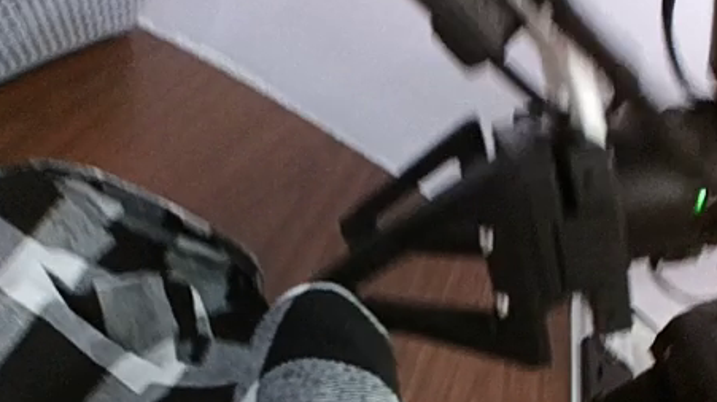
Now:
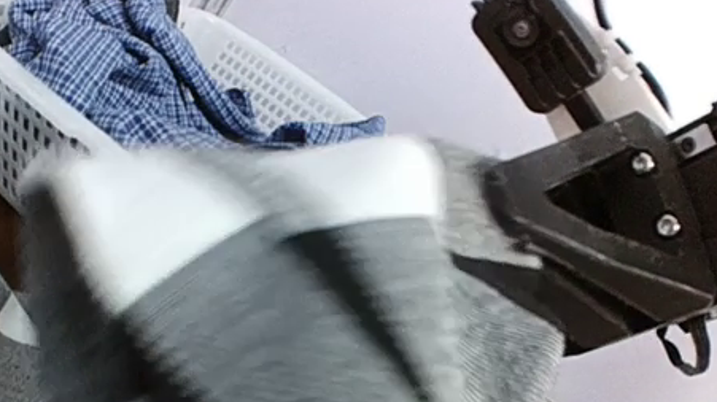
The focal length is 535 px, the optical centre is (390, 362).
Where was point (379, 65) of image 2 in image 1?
out of view
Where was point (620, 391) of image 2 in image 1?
hidden
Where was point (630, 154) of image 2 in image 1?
moved
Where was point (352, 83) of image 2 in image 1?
out of view
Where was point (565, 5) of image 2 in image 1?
out of view
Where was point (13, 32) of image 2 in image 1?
out of view
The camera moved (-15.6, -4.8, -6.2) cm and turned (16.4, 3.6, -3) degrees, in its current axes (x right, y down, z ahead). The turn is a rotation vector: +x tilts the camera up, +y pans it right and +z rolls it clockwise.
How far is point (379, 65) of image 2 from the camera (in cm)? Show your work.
Match in image 1: out of view, so can't triangulate
Depth by eye ≈ 49.0 cm
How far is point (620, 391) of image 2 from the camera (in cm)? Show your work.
Match in image 1: hidden, so can't triangulate
Depth by eye ≈ 61.0 cm
